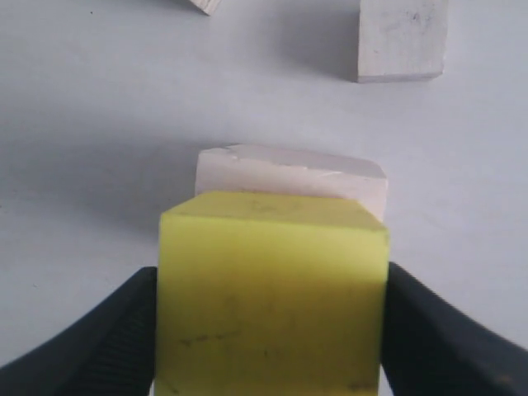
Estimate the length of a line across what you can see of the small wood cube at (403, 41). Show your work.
Physical size ~ 3.9 cm
Opposite edges: (358, 41), (445, 41)
Size in the image = 445 - 358 = 87 px
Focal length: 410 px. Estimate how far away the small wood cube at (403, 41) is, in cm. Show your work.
Depth = focal length * physical size / size in the image = 410 * 3.9 / 87 = 18.4 cm
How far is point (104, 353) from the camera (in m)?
0.087
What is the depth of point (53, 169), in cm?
29.1
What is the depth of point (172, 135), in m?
0.267
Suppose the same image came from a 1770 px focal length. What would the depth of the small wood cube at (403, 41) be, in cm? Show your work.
Depth = focal length * physical size / size in the image = 1770 * 3.9 / 87 = 79.3 cm
